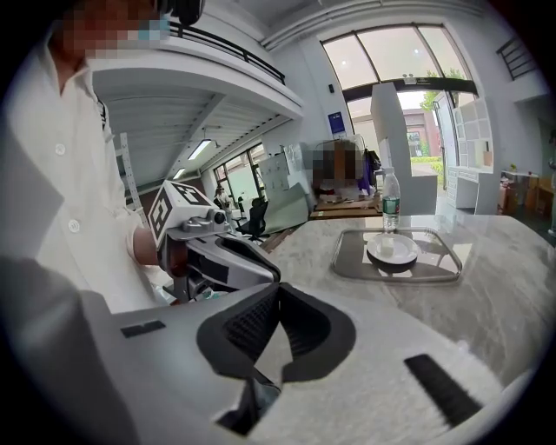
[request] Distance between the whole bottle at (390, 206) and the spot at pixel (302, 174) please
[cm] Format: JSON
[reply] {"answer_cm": 264.0}
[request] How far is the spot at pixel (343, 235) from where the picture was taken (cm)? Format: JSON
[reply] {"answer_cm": 47.8}
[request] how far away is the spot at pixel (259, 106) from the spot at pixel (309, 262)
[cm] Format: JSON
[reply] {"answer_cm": 328.2}
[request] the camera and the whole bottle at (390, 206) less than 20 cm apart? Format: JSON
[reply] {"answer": false}
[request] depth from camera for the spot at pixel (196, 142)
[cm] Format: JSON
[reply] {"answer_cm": 303.7}
